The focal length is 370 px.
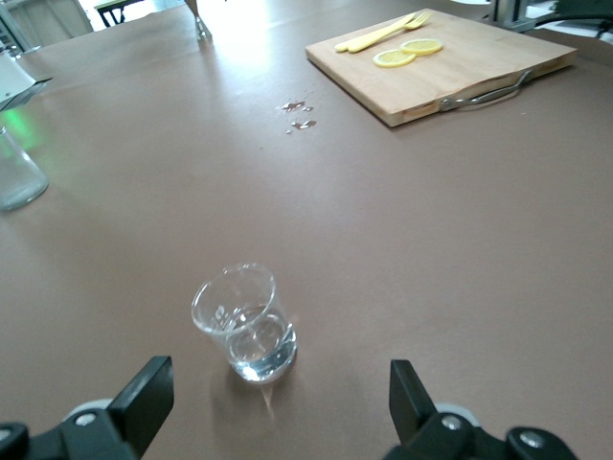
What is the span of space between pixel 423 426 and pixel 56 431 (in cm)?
10.4

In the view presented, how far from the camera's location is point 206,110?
22.66 inches

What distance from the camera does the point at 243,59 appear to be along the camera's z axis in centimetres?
73.0

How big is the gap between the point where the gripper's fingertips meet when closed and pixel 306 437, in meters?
0.063

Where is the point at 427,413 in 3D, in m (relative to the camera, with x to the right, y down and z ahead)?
(0.037, 0.056, 0.114)

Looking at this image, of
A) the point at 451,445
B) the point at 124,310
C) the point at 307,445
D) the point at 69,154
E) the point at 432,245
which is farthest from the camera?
the point at 69,154

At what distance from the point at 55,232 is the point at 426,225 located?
0.394 metres

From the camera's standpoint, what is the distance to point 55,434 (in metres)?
0.100

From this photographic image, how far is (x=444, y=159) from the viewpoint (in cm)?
35.2

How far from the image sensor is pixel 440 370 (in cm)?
21.0

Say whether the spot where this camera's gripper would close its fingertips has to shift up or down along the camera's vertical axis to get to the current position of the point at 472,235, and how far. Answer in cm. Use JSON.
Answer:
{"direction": "up", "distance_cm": 5.7}

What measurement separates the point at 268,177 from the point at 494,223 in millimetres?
223

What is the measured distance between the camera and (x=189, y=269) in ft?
1.041

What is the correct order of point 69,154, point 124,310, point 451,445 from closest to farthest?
1. point 451,445
2. point 124,310
3. point 69,154

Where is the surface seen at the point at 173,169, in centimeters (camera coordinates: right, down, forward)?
(-16.7, -7.7, 45.7)

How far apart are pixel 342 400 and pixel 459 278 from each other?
113 millimetres

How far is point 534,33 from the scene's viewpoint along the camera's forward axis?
1.720ft

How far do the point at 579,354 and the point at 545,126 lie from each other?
0.245 m

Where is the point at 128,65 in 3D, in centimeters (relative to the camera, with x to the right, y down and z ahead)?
(-44.4, -40.9, 90.5)

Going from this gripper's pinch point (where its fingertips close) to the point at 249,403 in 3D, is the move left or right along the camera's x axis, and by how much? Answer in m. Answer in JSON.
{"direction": "left", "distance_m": 0.025}

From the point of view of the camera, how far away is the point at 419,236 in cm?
28.8

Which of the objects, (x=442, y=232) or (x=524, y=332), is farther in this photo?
(x=442, y=232)

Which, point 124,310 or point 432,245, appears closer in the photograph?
point 432,245

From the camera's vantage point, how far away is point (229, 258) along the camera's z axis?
31.7 centimetres

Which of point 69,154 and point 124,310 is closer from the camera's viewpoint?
point 124,310

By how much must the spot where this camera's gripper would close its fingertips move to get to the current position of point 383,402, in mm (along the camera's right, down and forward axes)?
(52, 35, 41)

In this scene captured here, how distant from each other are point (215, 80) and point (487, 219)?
22.22 inches
